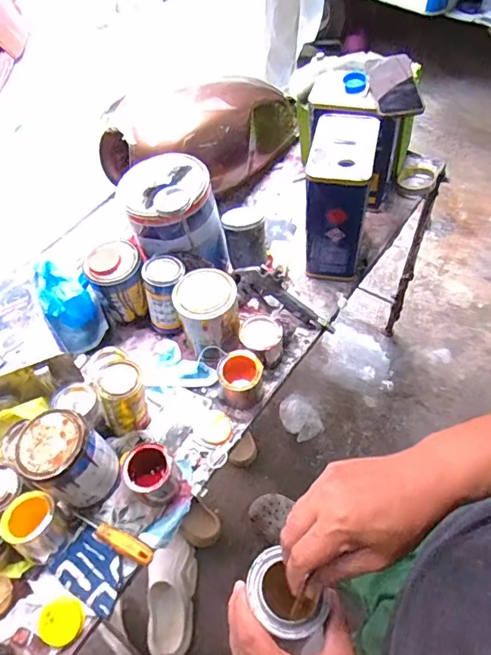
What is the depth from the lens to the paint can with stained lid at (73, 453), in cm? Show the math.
Edges: (28, 422), (107, 499)
Actual size across the view ≈ 16.1 cm
Size in pixels = sqrt((107 - 28)^2 + (499 - 422)^2) = 110 px
Focal length ≈ 480 px
Distance from the camera = focal length * actual size / size in pixels = 480 * 16.1 / 110 = 70.3 cm
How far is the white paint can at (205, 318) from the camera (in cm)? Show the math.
Edges: (198, 269), (198, 357)
Actual size across the view ≈ 15.5 cm
Size in pixels = 357 - 269 = 88 px
Distance from the camera = focal length * actual size / size in pixels = 480 * 15.5 / 88 = 84.5 cm
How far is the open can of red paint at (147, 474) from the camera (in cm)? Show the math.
Edges: (154, 442), (154, 506)
Actual size across the view ≈ 9.6 cm
Size in pixels = 506 - 442 = 64 px
Distance from the camera = focal length * actual size / size in pixels = 480 * 9.6 / 64 = 72.0 cm
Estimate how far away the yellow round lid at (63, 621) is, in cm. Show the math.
Edges: (61, 595), (61, 648)
Actual size across the view ≈ 7.2 cm
Size in pixels = 648 - 595 = 53 px
Distance from the camera = focal length * actual size / size in pixels = 480 * 7.2 / 53 = 65.2 cm
